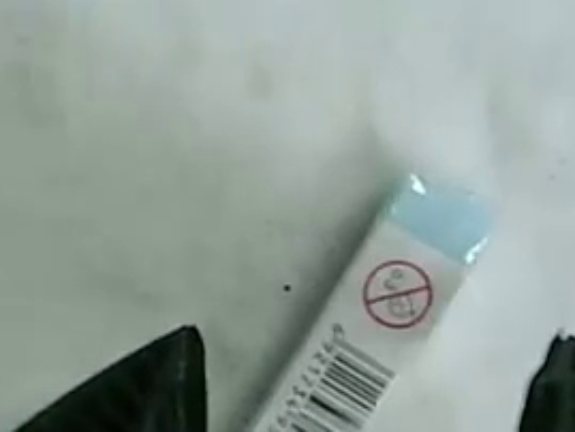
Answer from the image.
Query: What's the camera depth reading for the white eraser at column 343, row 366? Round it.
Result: 7 in
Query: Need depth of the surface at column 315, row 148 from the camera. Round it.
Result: 7 in
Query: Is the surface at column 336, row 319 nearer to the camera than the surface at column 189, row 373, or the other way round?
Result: The surface at column 189, row 373
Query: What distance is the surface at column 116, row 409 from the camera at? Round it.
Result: 5 in
